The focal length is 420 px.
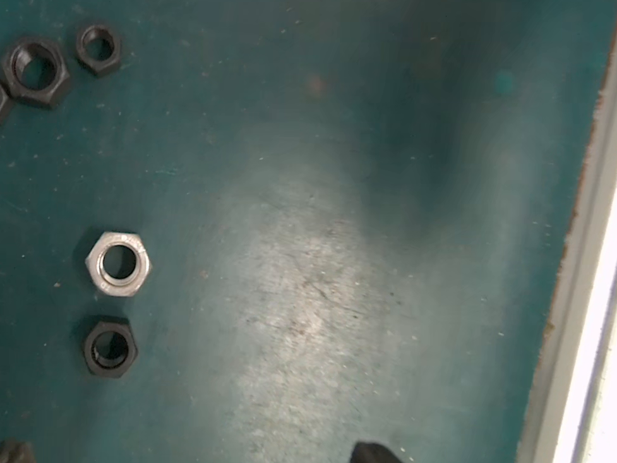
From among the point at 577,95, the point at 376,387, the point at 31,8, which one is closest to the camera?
the point at 31,8

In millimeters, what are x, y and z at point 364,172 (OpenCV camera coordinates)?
(23, -25, 206)

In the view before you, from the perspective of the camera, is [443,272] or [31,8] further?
[443,272]

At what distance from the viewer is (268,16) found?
184 mm

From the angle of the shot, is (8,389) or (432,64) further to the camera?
(432,64)

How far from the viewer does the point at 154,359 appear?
16.9cm

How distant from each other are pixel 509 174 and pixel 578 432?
13.0 cm

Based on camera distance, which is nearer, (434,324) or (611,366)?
(434,324)

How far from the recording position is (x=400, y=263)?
21.6 centimetres

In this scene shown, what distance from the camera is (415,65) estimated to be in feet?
0.70

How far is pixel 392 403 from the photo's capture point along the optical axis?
0.712 feet

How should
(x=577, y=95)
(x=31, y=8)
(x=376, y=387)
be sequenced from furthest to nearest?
1. (x=577, y=95)
2. (x=376, y=387)
3. (x=31, y=8)

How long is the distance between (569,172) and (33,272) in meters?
0.26

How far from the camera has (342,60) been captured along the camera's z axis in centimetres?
19.9

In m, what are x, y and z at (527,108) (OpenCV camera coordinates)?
(0.100, -0.055, 0.240)

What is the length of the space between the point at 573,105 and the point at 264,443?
214 mm

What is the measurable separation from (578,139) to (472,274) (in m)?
0.08

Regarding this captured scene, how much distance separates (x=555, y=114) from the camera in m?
0.25

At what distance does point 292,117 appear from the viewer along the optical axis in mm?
190

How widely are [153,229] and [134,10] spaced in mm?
84

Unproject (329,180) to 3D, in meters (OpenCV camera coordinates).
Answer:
(0.007, -0.021, 0.199)

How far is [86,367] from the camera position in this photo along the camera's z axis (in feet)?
0.52

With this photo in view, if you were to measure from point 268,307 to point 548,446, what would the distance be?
164 millimetres
